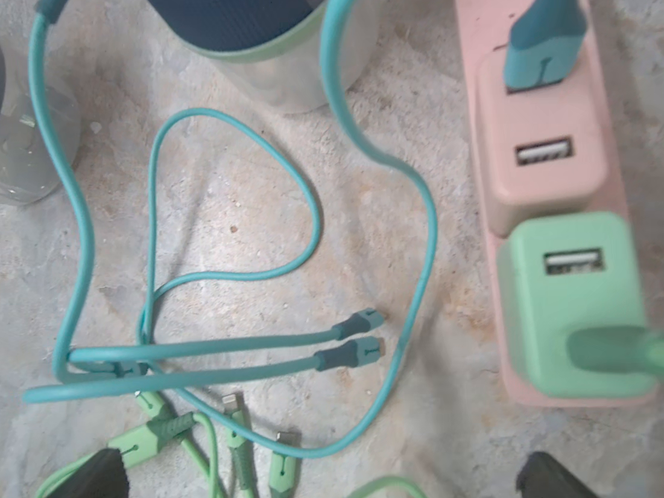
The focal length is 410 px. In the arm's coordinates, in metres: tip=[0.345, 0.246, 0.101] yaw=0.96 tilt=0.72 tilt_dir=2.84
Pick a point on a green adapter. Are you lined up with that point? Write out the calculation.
Green adapter: at (567, 262)
Spot straight below the gripper: (370, 409)
Offset right in the picture ~ 0.060 m
Offset up in the picture ~ 0.045 m
Picture right, in the arm's axes = (cos(yaw), sin(yaw)) = (cos(0.96), sin(0.96)) = (0.574, 0.819)
Picture up, in the arm's axes = (-sin(yaw), cos(yaw)) = (-0.819, 0.574)
Move = offset right * picture right + offset up * picture up = 0.060 * (0.574, 0.819) + 0.045 * (-0.819, 0.574) = (-0.002, 0.075) m
Goal = tip + move = (0.345, 0.246) + (-0.002, 0.075) = (0.343, 0.321) m
Distance to move = sqrt((-0.002)**2 + 0.075**2) = 0.075 m
Lined up (within 0.02 m)? 0.075 >= 0.02, so no
